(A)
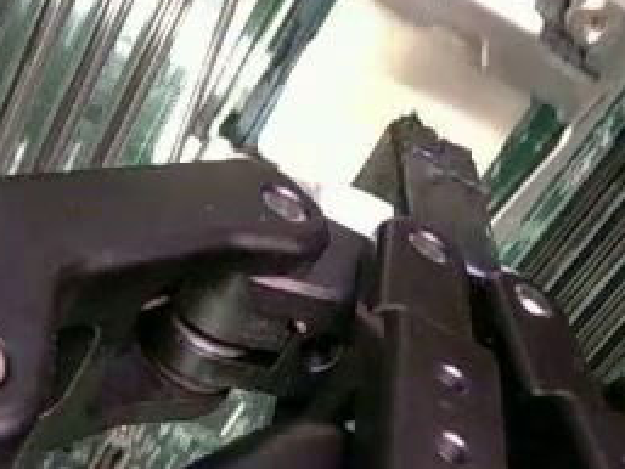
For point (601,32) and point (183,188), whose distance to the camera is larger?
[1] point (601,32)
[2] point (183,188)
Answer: 1
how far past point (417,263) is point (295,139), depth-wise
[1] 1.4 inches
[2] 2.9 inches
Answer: 2
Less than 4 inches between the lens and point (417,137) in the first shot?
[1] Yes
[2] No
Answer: 2
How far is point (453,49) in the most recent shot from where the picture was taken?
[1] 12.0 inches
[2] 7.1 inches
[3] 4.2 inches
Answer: 2
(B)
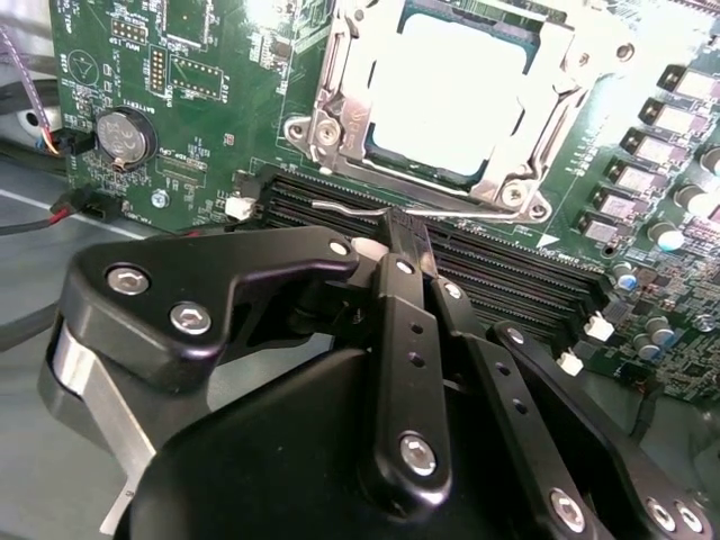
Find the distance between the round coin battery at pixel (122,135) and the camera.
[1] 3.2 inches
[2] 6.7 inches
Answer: 2
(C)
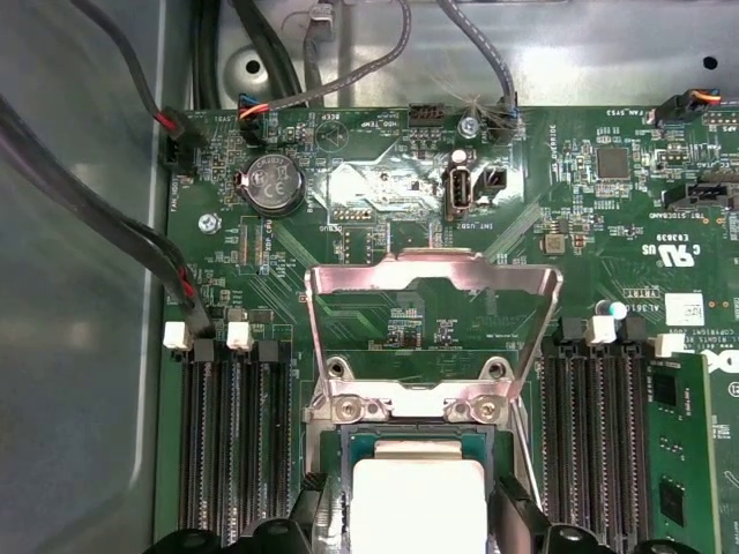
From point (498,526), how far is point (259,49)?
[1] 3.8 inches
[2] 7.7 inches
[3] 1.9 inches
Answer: 2
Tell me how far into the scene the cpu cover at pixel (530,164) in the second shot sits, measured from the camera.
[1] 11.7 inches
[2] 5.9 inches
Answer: 2
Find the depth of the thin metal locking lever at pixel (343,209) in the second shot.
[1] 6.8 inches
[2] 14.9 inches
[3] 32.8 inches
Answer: 1
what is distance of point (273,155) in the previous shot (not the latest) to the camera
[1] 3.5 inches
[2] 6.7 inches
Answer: 2
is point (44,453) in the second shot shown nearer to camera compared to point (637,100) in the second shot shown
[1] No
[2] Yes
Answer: 2
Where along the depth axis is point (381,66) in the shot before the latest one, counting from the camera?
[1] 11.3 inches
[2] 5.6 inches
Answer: 2
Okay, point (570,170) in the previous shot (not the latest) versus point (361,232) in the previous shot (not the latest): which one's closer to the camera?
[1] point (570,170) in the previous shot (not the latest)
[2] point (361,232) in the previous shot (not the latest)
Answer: 1
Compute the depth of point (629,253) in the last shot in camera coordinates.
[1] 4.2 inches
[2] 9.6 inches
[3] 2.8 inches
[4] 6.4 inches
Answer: 4
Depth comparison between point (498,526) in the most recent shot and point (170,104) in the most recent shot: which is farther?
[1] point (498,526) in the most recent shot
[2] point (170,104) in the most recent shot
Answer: 2
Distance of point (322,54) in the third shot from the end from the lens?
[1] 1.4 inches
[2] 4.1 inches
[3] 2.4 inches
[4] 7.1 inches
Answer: 4
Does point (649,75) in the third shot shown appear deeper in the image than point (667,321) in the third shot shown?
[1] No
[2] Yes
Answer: 2
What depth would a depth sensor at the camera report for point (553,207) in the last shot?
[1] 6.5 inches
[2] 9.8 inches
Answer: 1
